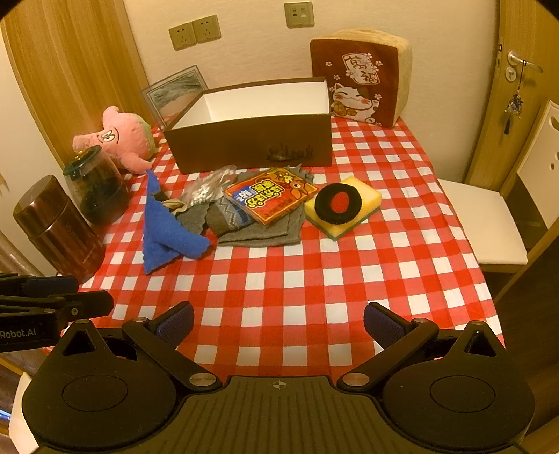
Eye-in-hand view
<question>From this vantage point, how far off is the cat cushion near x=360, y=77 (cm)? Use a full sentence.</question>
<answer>Along the camera's viewing axis, the cat cushion near x=360, y=77 is 51.5 centimeters out.</answer>
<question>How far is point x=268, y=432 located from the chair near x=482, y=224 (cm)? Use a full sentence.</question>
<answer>Measured in 3D, the distance from point x=268, y=432 to the chair near x=482, y=224 is 102.8 centimeters.</answer>
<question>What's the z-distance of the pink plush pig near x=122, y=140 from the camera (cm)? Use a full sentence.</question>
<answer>The camera sees the pink plush pig near x=122, y=140 at a depth of 52.4 centimeters.</answer>
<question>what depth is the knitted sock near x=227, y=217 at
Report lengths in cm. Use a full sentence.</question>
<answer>As far as I can tell, the knitted sock near x=227, y=217 is 40.3 centimeters from the camera.</answer>
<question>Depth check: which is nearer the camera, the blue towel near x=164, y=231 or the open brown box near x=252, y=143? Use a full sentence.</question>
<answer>Of the blue towel near x=164, y=231 and the open brown box near x=252, y=143, the camera is closer to the blue towel.</answer>
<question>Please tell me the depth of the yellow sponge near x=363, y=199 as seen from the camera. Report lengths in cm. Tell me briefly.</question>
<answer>The yellow sponge near x=363, y=199 sits 38.9 centimeters from the camera.</answer>
